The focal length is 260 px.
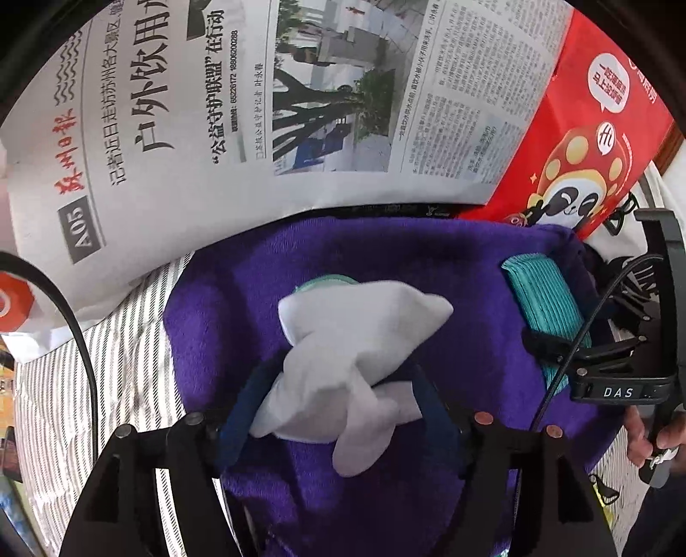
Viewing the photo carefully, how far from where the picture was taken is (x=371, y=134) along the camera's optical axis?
10.9 cm

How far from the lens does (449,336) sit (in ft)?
0.52

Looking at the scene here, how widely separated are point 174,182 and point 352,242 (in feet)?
0.33

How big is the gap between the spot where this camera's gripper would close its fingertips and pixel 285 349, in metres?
0.03

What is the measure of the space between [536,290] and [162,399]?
27.2 centimetres

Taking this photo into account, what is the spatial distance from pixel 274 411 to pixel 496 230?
191 millimetres

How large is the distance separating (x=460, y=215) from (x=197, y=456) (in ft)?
0.69

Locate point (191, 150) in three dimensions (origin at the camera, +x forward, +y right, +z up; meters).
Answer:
(0.080, -0.058, 0.058)

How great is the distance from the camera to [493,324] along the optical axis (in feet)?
0.55

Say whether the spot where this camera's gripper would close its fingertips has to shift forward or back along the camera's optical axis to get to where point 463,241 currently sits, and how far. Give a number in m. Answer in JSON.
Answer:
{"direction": "forward", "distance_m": 0.038}

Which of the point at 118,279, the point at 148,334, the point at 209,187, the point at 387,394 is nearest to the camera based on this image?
the point at 118,279

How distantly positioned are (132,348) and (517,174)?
0.964ft

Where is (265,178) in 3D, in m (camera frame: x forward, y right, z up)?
(0.109, -0.034, 0.055)

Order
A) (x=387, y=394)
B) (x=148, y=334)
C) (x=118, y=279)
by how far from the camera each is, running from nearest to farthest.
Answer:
(x=118, y=279), (x=387, y=394), (x=148, y=334)

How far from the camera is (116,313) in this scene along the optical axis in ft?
0.45

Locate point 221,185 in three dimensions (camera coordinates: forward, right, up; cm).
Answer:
(9.7, -5.0, 4.7)

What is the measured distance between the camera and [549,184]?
0.492 feet

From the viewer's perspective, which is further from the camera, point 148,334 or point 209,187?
point 148,334

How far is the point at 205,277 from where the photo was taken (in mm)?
119

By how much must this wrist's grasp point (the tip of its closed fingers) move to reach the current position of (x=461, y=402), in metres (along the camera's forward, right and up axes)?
(0.009, 0.075, -0.029)

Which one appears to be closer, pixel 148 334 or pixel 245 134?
pixel 245 134

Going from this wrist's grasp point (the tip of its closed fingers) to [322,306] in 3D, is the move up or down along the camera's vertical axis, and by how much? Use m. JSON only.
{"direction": "up", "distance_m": 0.031}

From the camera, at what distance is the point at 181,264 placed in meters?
0.16

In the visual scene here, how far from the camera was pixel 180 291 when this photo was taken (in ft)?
0.38

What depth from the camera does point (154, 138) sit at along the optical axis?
0.219ft

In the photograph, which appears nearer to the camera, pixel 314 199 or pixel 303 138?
pixel 303 138

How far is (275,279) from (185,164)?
0.259 ft
